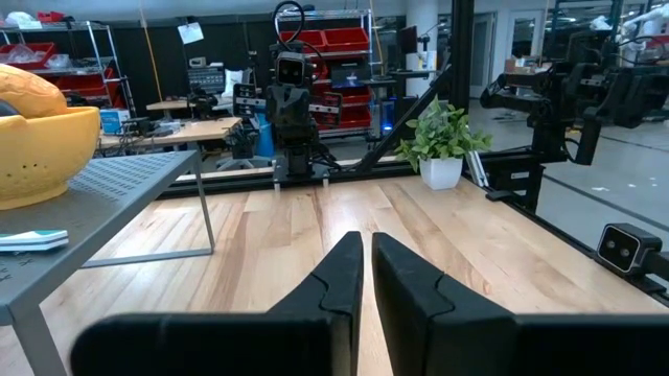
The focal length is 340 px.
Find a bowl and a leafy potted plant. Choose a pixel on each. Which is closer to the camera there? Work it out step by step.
Bowl: at (47, 144), depth ~ 25.9 cm
Leafy potted plant: at (444, 141), depth ~ 63.2 cm
Comparison: 25.9 < 63.2
Closer: bowl
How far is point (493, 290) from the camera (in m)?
0.38
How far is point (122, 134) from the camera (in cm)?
198.1
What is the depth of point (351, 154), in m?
4.23
